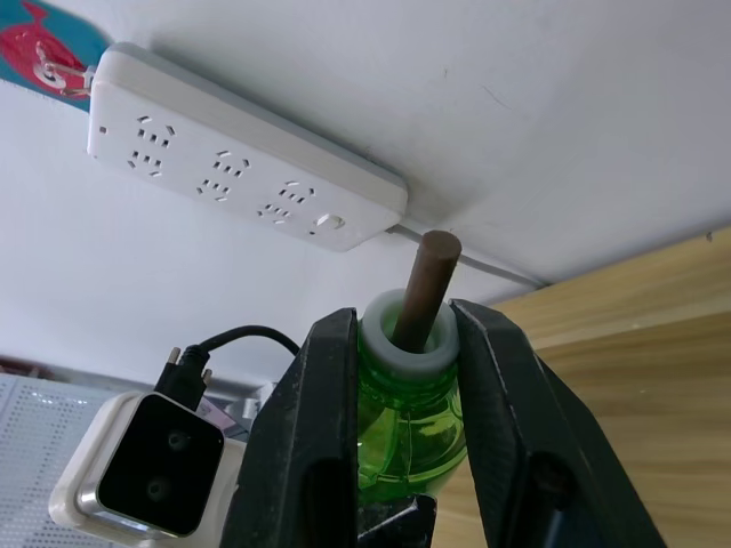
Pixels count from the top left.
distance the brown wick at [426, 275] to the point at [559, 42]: 7 in
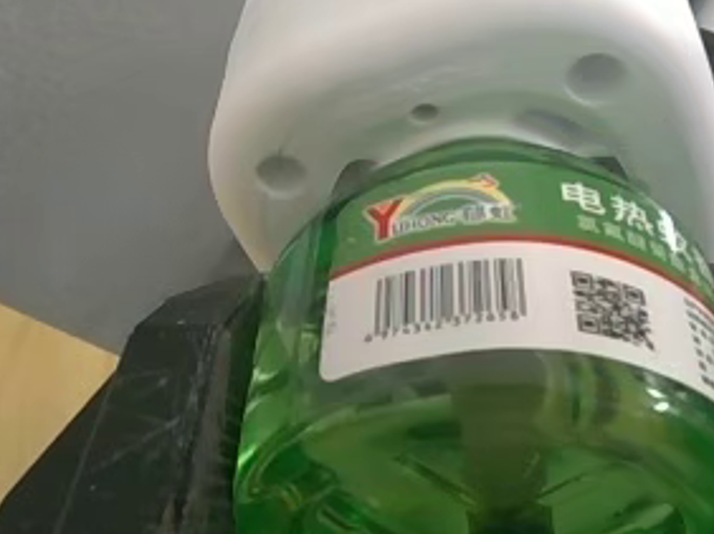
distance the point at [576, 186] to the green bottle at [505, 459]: 1 in
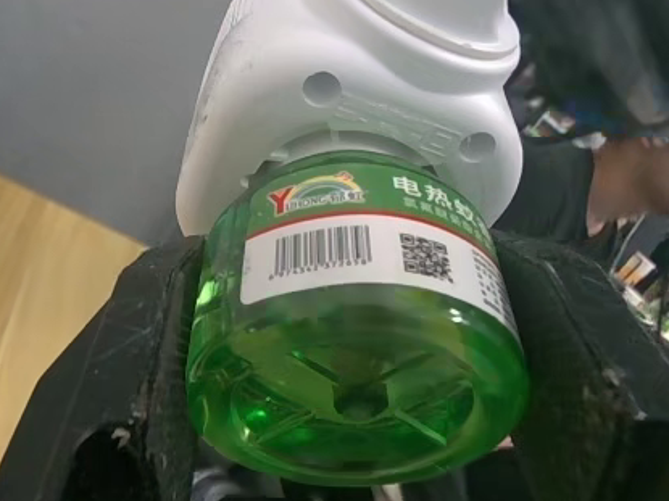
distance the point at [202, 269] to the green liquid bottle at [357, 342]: 1 in
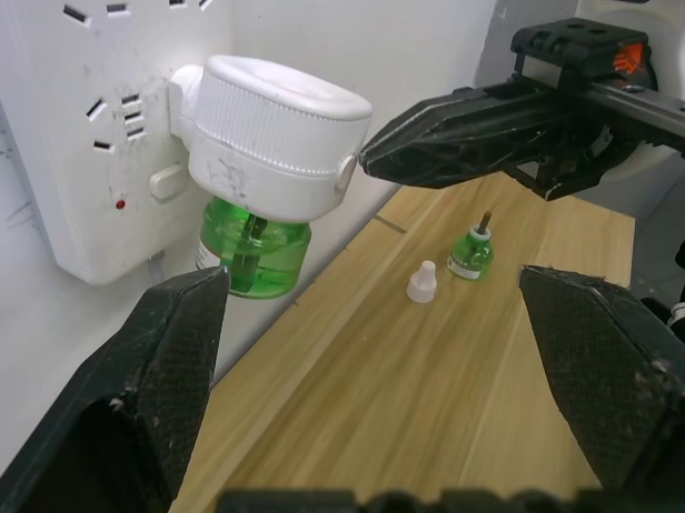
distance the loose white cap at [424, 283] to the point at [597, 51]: 12 in
